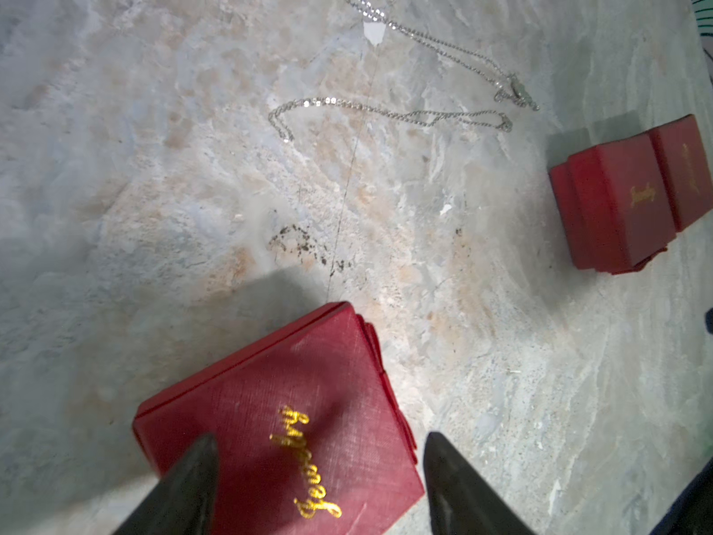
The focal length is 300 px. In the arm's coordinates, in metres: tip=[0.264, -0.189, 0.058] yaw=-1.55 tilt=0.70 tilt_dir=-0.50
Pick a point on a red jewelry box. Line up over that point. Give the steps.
Red jewelry box: at (608, 184)
Spot straight below the gripper: (303, 426)
Gap right in the image: about 0.228 m
Gap up in the image: about 0.121 m
Image right, in the arm's axes = (cos(yaw), sin(yaw)) = (cos(-1.55), sin(-1.55)) = (0.021, -1.000)
Image up, in the arm's axes = (-sin(yaw), cos(yaw)) = (1.000, 0.021)
Move = gap right * image right + gap up * image up = 0.228 * (0.021, -1.000) + 0.121 * (1.000, 0.021) = (0.126, -0.225) m
New position = tip + move = (0.264, -0.189) + (0.126, -0.225) = (0.390, -0.414) m
Distance to move = sqrt(0.126^2 + (-0.225)^2) = 0.258 m
Lined up to begin with (within 0.02 m)? 0.258 >= 0.02, so no
